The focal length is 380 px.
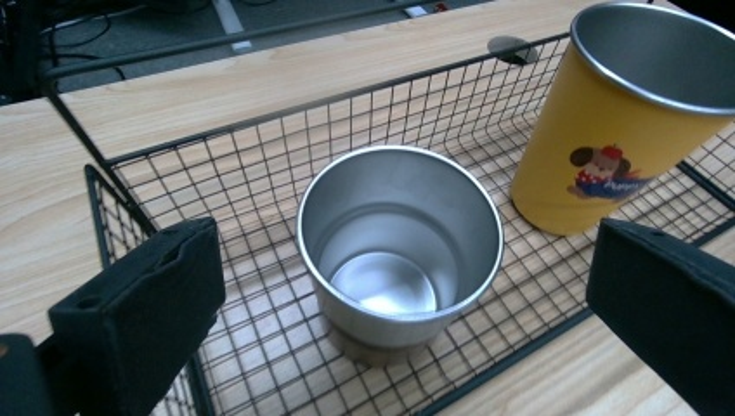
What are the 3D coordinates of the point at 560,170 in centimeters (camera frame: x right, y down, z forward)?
(10.4, -2.0, 20.2)

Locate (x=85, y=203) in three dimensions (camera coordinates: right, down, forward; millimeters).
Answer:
(-178, -3, 235)

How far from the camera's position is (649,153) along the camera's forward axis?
0.553 ft

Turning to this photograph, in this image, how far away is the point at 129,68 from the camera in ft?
4.356

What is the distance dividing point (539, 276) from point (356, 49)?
25.4 centimetres

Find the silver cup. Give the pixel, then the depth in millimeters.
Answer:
[399,252], 218 millimeters

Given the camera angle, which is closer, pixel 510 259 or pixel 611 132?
pixel 611 132

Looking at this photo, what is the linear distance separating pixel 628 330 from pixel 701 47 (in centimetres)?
19.1

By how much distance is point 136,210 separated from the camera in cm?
18.9

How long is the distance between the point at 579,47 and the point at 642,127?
4.3 cm

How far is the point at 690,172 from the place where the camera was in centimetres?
28.3

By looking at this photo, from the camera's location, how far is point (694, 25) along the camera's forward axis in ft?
0.618

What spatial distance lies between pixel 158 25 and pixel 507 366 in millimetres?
1767

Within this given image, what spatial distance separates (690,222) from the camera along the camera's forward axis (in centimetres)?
25.9

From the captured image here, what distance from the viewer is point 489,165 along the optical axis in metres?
0.277

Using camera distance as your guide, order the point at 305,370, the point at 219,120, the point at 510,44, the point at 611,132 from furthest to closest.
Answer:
1. the point at 510,44
2. the point at 219,120
3. the point at 305,370
4. the point at 611,132

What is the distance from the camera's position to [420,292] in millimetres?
210

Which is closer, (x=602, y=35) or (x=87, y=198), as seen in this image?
(x=602, y=35)
